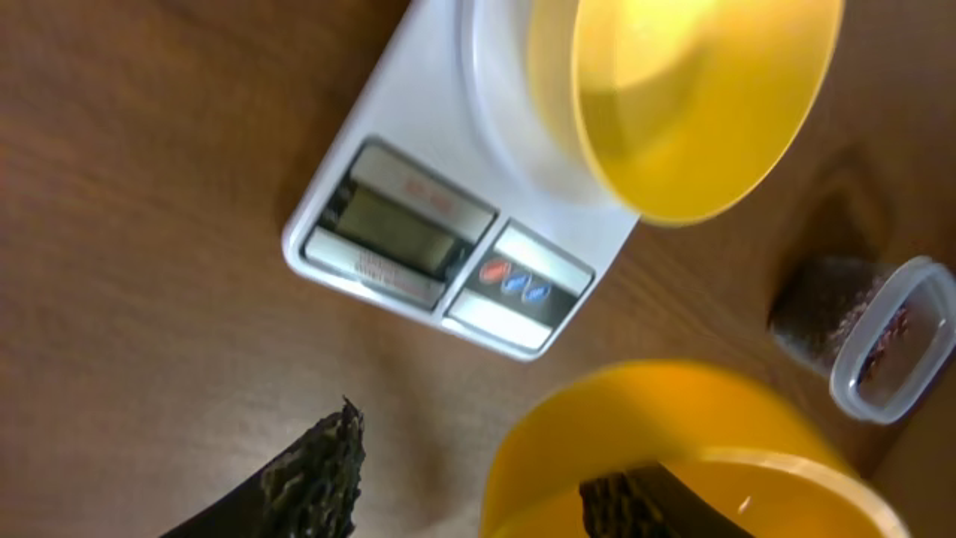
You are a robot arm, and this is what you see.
From the camera's view, the hand is located, with respect to the white scale at x=453, y=224, on the right.
Going from the blue TARE button at x=516, y=281 to the white scale at x=453, y=224 in camera left/right, up/down and forward/back terms: 1.1 inches to the left, 1.0 inches up and 1.1 inches back.
